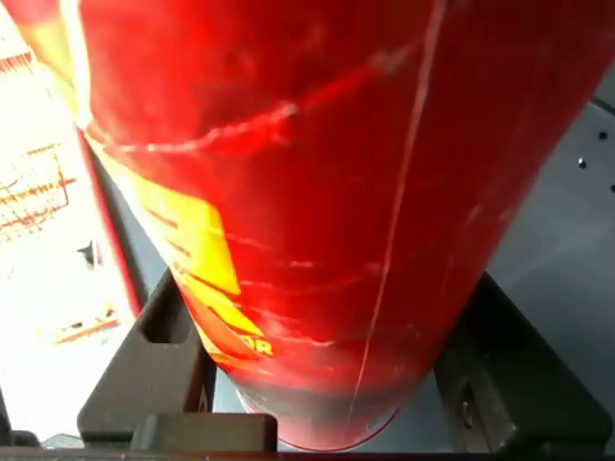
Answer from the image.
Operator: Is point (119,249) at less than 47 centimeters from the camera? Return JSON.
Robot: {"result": true}
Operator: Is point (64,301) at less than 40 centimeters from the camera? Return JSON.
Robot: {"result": false}
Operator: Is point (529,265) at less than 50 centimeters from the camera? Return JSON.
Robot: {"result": true}
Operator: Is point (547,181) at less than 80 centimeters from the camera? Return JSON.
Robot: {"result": true}
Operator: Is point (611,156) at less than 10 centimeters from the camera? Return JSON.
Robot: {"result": false}
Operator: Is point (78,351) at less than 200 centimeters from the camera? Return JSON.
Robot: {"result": true}
